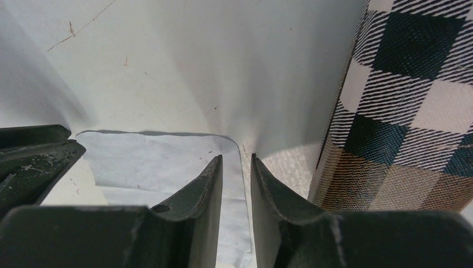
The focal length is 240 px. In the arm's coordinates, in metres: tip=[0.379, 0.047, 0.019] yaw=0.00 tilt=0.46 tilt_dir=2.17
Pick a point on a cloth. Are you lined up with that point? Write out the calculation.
Cloth: at (143, 164)
Where the gripper would land: (239, 154)
Gap right in the image: about -0.076 m
Gap up in the image: about -0.024 m
Image right, in the arm's axes = (cos(yaw), sin(yaw)) = (cos(0.00), sin(0.00)) = (1.000, 0.000)
Image up, in the arm's axes = (-sin(yaw), cos(yaw)) = (0.000, 1.000)
Move = gap right * image right + gap up * image up = -0.076 * (1.000, 0.000) + (-0.024) * (0.000, 1.000) = (-0.076, -0.024) m
Target = tip + move = (0.379, 0.047) + (-0.076, -0.024) = (0.303, 0.023) m
Distance to move = sqrt((-0.076)^2 + (-0.024)^2) = 0.080 m
Lined up (within 0.02 m)? 0.080 >= 0.02, so no
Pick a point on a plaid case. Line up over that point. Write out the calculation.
Plaid case: at (395, 164)
Where the gripper would land: (239, 154)
Gap right in the image: about 0.072 m
Gap up in the image: about 0.033 m (as if seen from straight overhead; perspective puts the point's pixel below the landing spot)
Image right, in the arm's axes = (cos(yaw), sin(yaw)) = (cos(0.00), sin(0.00)) = (1.000, 0.000)
Image up, in the arm's axes = (-sin(yaw), cos(yaw)) = (0.000, 1.000)
Move = gap right * image right + gap up * image up = 0.072 * (1.000, 0.000) + 0.033 * (0.000, 1.000) = (0.072, 0.033) m
Target = tip + move = (0.379, 0.047) + (0.072, 0.033) = (0.451, 0.080) m
Distance to move = sqrt(0.072^2 + 0.033^2) = 0.079 m
Lined up to begin with (within 0.02 m)? 0.079 >= 0.02, so no
